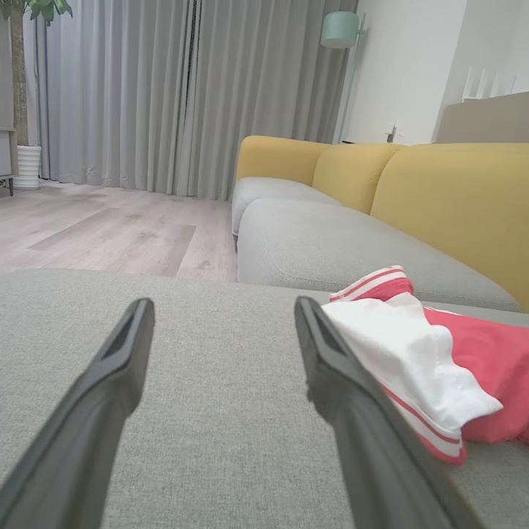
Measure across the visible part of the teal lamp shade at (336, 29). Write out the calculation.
Real size ≈ 28.2 cm
Endpoints: (322, 29), (358, 29)
Size in pixels = 358 − 322 = 36 px
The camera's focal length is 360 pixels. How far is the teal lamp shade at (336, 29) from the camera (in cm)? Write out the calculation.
Depth = focal length × real size / size in pixels = 360 × 28.2 / 36 = 282.0 cm
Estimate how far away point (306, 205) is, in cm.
140.8
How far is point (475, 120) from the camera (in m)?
1.482
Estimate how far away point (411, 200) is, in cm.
133.2
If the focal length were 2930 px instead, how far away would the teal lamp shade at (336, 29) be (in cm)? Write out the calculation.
Depth = focal length × real size / size in pixels = 2930 × 28.2 / 36 = 2295.2 cm
